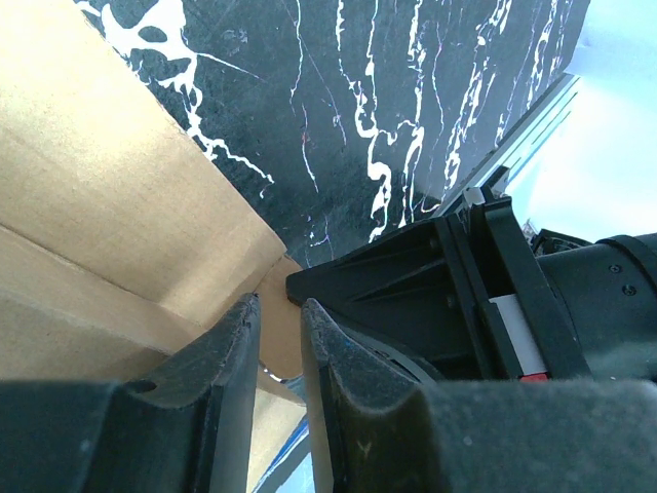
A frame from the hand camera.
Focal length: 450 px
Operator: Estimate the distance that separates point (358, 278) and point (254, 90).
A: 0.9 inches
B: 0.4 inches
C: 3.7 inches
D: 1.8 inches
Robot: C
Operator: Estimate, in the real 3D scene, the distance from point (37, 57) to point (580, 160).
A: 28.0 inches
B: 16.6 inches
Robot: A
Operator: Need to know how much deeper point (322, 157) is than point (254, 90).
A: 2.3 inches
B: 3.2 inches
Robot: A
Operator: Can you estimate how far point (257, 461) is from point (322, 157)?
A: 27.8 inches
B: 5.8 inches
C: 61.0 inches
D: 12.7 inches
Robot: B
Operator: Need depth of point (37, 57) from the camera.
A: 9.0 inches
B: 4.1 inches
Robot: B
